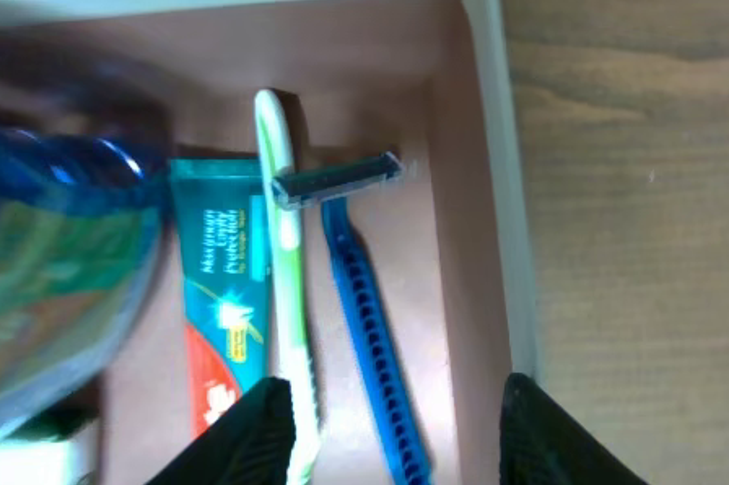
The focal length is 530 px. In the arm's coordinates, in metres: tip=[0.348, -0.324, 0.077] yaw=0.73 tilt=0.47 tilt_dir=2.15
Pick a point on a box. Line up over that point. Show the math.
Box: pixel (363, 34)
Spot straight below the gripper: (360, 319)
Gap right in the image ≈ -0.003 m
Gap up in the image ≈ 0.075 m
Image right, in the arm's axes = (cos(yaw), sin(yaw)) = (cos(0.73), sin(0.73)) = (0.745, 0.667)
Image up, in the arm's axes = (-sin(yaw), cos(yaw)) = (-0.667, 0.745)
Move = gap right × image right + gap up × image up = -0.003 × (0.745, 0.667) + 0.075 × (-0.667, 0.745) = (-0.052, 0.054) m
Goal = tip + move = (0.348, -0.324) + (-0.052, 0.054) = (0.296, -0.270) m
Length of the move = √((-0.052)² + 0.054²) = 0.075 m
Lined up before moving (within 0.02 m)? 0.075 ≥ 0.02, so no
